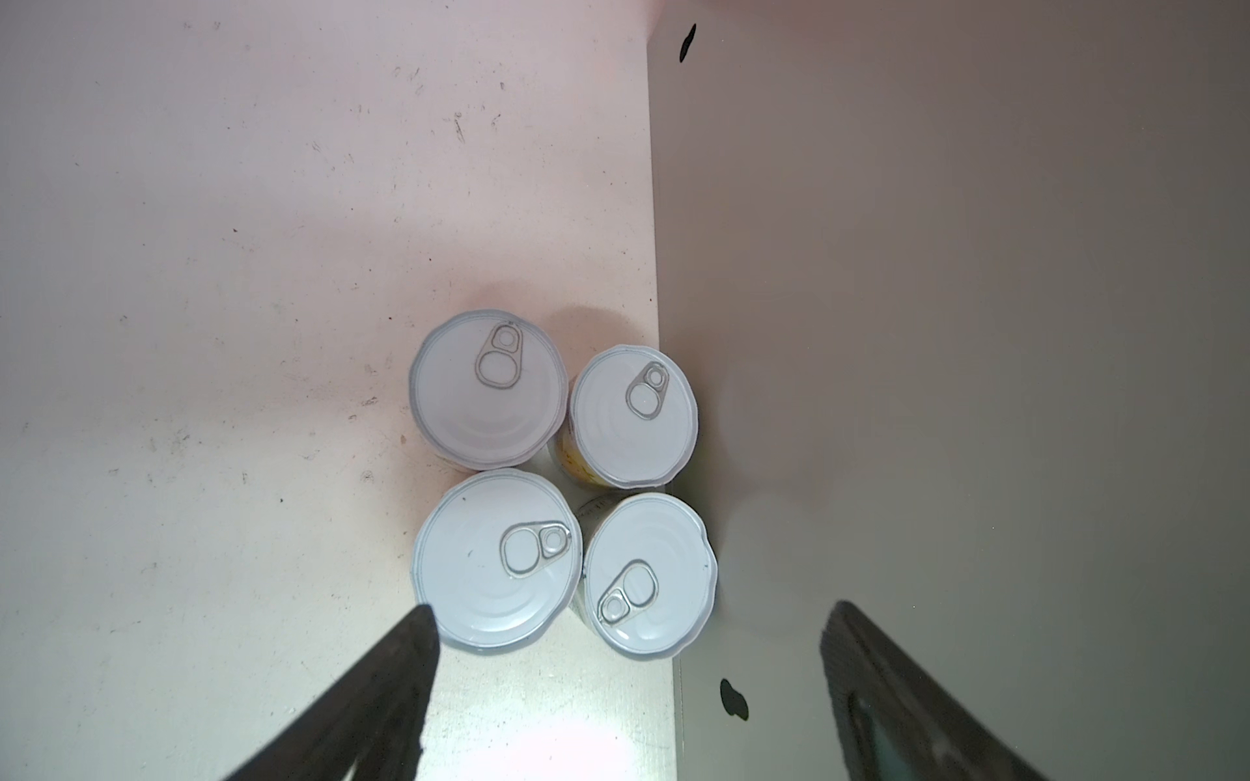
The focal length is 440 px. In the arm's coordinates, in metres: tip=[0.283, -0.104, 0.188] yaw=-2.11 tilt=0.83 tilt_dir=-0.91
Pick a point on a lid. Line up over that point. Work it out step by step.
Lid: at (488, 378)
Spot straight below the gripper: (526, 578)
Error right in the picture ≈ -0.024 m
Error up in the picture ≈ 0.086 m
Picture right, in the arm's axes = (cos(yaw), sin(yaw)) = (cos(-2.11), sin(-2.11)) = (-0.513, -0.858)
Picture up, in the arm's axes = (-sin(yaw), cos(yaw)) = (0.858, -0.513)
Move = error right × picture right + error up × picture up = -0.024 × (-0.513, -0.858) + 0.086 × (0.858, -0.513) = (0.086, -0.024) m
Target = tip + move = (0.283, -0.104) + (0.086, -0.024) = (0.369, -0.128) m
Length of the move = √(0.086² + (-0.024)²) = 0.089 m
Lined up before the move (within 0.02 m)? 0.089 ≥ 0.02, so no
